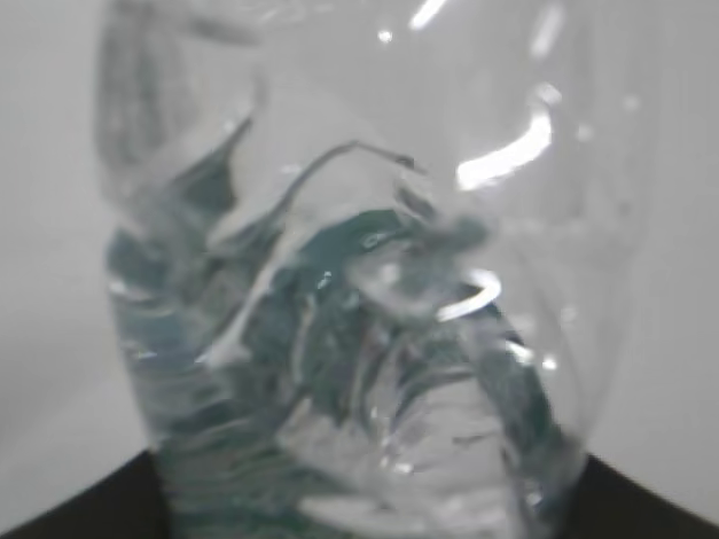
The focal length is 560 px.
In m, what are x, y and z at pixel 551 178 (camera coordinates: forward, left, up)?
(0.352, -0.120, 0.057)

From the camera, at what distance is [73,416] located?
0.234 metres

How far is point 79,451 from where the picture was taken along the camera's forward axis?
0.751 feet

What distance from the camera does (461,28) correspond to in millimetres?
351

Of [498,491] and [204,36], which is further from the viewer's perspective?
[204,36]

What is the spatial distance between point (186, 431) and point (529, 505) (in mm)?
49

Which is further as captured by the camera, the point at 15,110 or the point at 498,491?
the point at 15,110

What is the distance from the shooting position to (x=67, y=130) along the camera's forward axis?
1.021 ft

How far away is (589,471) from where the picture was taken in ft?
0.243

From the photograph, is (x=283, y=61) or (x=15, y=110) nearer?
(x=15, y=110)

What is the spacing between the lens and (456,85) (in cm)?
35.5

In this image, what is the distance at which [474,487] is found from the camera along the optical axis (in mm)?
96

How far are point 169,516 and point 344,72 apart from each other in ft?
1.080

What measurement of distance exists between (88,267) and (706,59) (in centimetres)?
39.6

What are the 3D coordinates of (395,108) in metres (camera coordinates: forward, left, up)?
(0.358, -0.023, 0.103)

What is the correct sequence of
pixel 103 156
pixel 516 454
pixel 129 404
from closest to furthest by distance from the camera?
pixel 516 454
pixel 129 404
pixel 103 156

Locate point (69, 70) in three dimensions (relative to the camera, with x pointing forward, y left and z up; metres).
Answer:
(0.337, 0.174, 0.120)

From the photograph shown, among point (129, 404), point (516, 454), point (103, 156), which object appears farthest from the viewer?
point (103, 156)

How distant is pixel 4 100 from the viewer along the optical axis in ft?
0.939

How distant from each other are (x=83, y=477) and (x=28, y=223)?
0.118m

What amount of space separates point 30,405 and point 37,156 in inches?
5.19

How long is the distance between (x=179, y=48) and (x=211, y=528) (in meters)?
0.350

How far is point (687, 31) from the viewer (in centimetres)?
36.9
